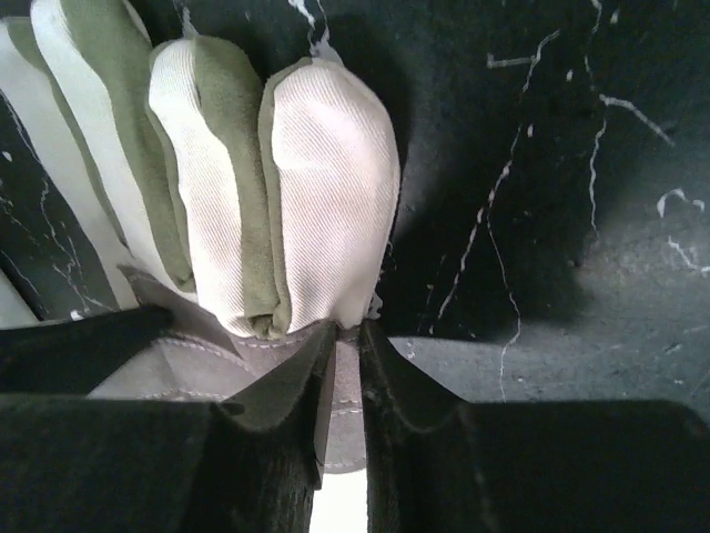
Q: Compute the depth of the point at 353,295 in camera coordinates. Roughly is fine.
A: Estimated at 14 centimeters.
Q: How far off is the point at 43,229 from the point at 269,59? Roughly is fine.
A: It's about 16 centimeters.
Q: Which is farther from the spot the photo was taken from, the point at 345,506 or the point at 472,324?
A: It's the point at 345,506.
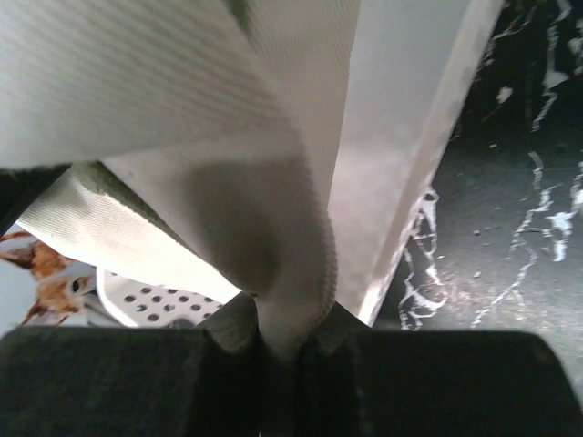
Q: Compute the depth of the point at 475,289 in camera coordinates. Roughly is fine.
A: Estimated at 21 centimeters.
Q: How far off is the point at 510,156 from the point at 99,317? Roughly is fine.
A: It's about 51 centimeters.
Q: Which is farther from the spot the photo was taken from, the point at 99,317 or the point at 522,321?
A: It's the point at 99,317.
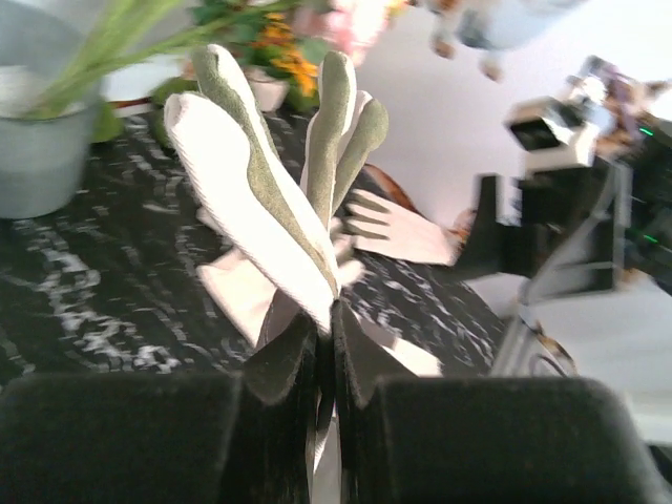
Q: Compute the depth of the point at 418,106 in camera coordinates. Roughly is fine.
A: Estimated at 82 centimeters.
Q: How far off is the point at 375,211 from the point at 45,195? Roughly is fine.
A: It's about 53 centimeters.
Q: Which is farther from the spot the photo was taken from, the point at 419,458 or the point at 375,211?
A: It's the point at 375,211.
